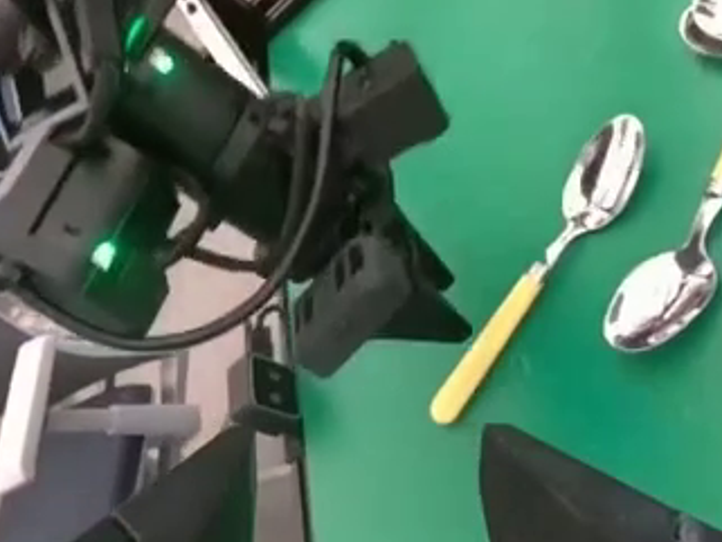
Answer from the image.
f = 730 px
Question: depth from camera for pixel (271, 59)
A rough figure will do. Answer in a sentence.
Answer: The camera is 75cm from pixel (271, 59).

Question: What depth would a depth sensor at the camera report for pixel (430, 273)? A rough figure will do. Tell me briefly.
Answer: Roughly 41cm.

Question: How much more depth does pixel (518, 336) have than pixel (113, 297)? A rough figure will do. Answer in a sentence.
Answer: That's about 14cm.

Question: Which is farther away in this picture, pixel (325, 149) or pixel (14, 453)? Tell me briefly.
Answer: Pixel (14, 453), by depth.

Question: What's the range from the camera to pixel (644, 459)? A rough figure will do. Tell me briefly.
Answer: Maybe 33cm.

Question: Distance of pixel (644, 459) relative to pixel (518, 336)? A rough figure will do. Answer in a sentence.
Answer: My estimate is 10cm.

Question: Distance, pixel (325, 149) to pixel (113, 297)? A rough figure will do. Tell me briefly.
Answer: Just about 11cm.

